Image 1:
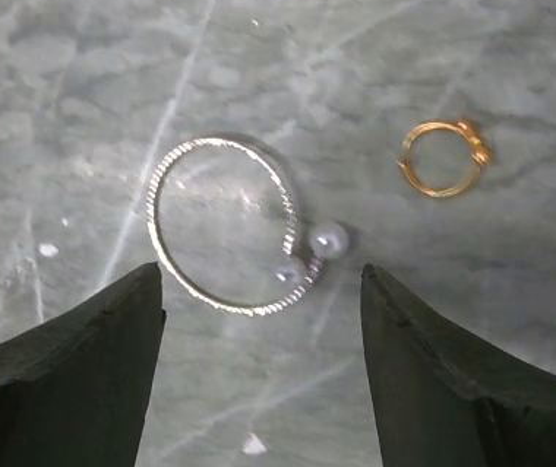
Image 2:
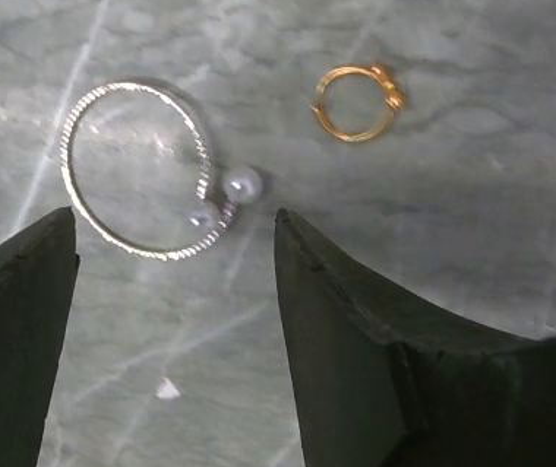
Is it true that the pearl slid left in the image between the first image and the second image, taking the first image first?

yes

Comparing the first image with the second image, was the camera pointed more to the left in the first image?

yes

